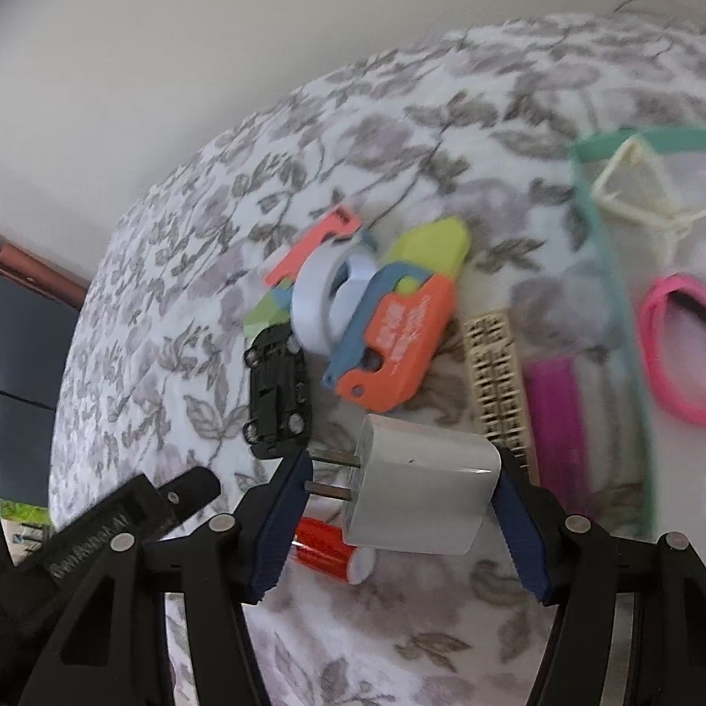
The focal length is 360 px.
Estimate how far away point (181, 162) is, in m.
0.52
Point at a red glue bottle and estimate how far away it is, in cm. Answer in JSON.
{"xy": [325, 548], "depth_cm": 14.5}
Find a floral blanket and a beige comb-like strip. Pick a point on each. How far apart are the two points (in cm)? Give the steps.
Floral blanket: at (389, 121), depth ≈ 24.7 cm
Beige comb-like strip: at (498, 379), depth ≈ 14.2 cm
Offset across the image ≈ 20.5 cm
Depth offset = 24.7 - 14.2 = 10.5 cm
Total distance = sqrt(offset across the image^2 + depth offset^2) = sqrt(20.5^2 + 10.5^2) = 23.0 cm
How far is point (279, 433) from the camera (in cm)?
17.0
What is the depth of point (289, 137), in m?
0.32
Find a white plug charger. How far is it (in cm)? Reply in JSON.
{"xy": [419, 487], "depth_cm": 9.6}
